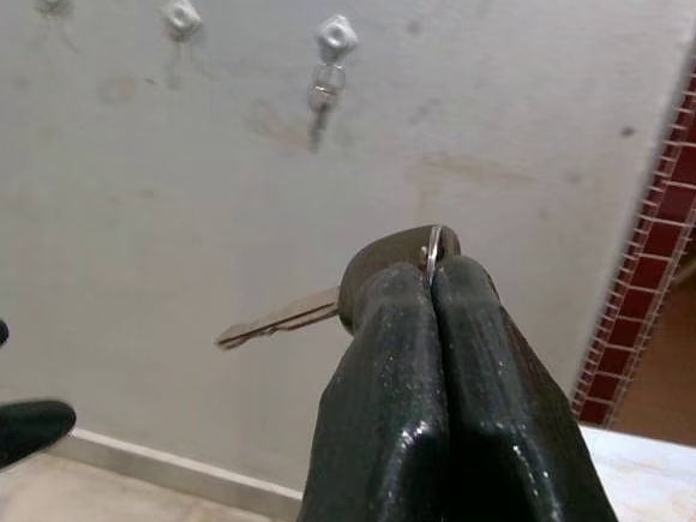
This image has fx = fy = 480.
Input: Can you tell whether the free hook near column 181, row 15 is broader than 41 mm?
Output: Yes.
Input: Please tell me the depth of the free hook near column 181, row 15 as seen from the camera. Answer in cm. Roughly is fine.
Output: 71 cm.
